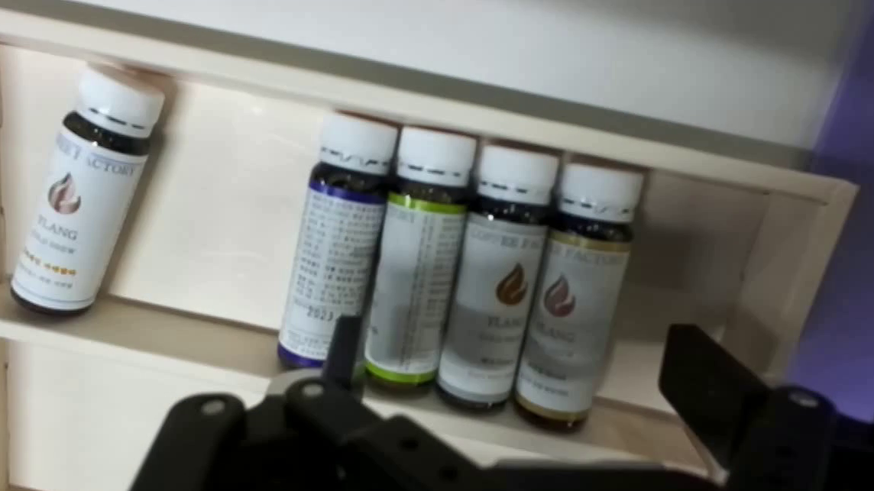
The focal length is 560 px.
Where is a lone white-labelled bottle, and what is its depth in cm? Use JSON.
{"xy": [84, 205], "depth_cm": 17.1}
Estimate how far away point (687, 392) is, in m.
0.146
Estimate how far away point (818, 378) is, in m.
0.186
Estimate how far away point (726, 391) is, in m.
0.129
